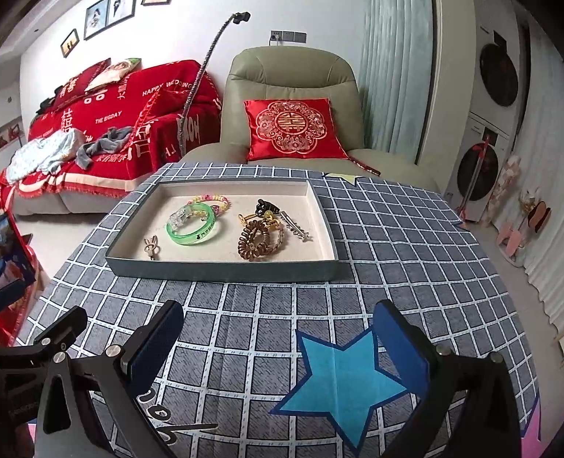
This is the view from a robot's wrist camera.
Please give distance of the blue star at (342, 376) from the little rabbit-shaped pin at (151, 246). Roughly is fine. -> 11 inches
Can you tell me which is farther away, the table at (411, 244) or the blue star at (342, 376)? -> the table
what depth is the little rabbit-shaped pin at (151, 246) at
Roughly is fine. -> 11 inches
What distance separates the silver barrette at (296, 229) from the camera? Roughly is fine. -> 13 inches
Tell me the distance between the camera and the spot at pixel (177, 59). Roughly is fine. -> 49 inches
